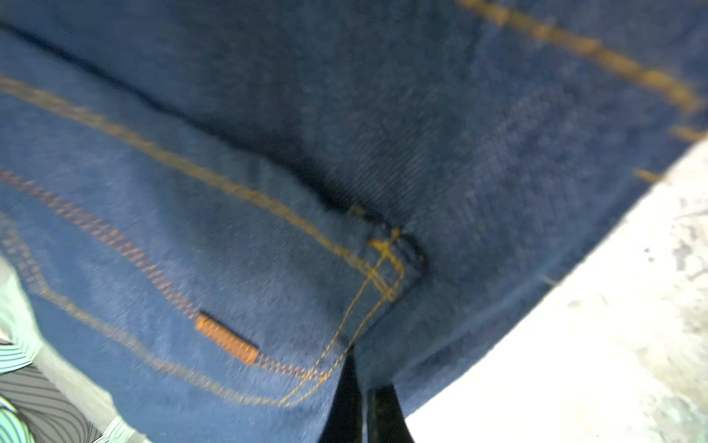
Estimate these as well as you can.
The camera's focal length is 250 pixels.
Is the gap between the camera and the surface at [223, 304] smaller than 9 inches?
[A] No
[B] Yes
B
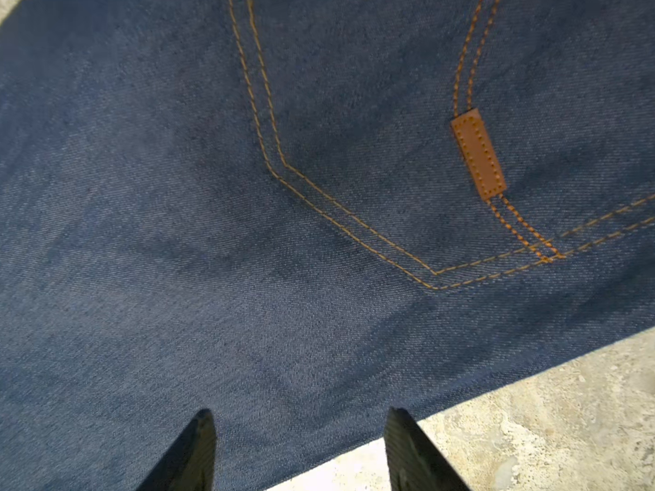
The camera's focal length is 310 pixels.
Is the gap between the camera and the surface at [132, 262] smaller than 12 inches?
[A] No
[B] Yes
B
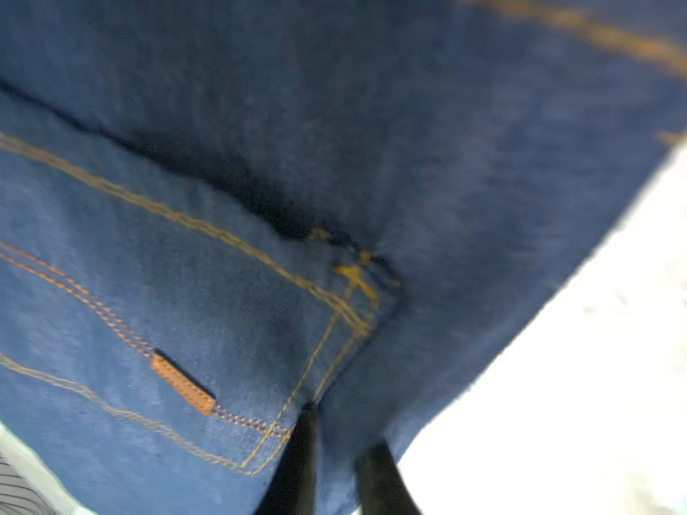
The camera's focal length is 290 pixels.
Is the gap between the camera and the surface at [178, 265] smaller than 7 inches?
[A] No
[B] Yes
B
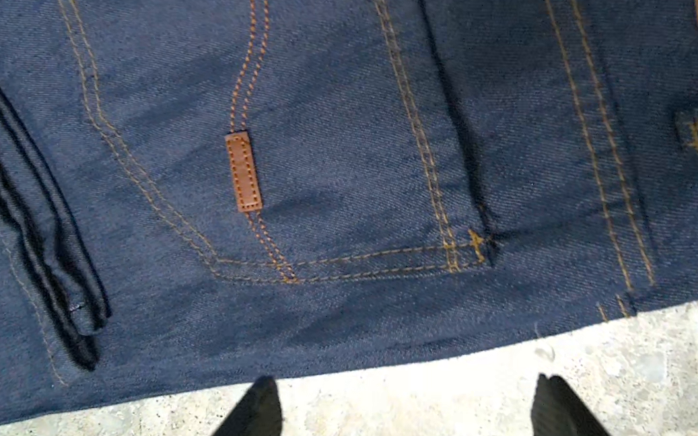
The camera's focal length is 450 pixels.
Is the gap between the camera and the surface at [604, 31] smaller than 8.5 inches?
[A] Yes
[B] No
A
